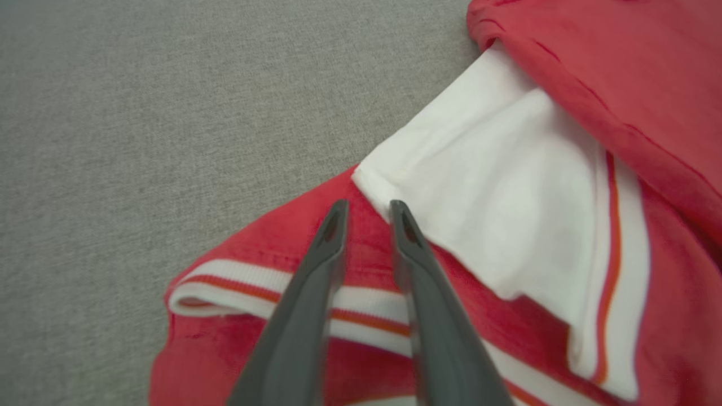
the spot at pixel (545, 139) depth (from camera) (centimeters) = 12
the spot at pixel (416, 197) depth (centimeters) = 10
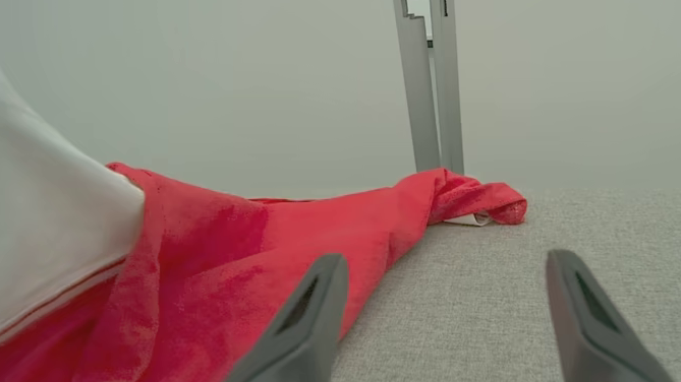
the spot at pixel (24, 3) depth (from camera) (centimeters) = 86
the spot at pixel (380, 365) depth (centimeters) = 24
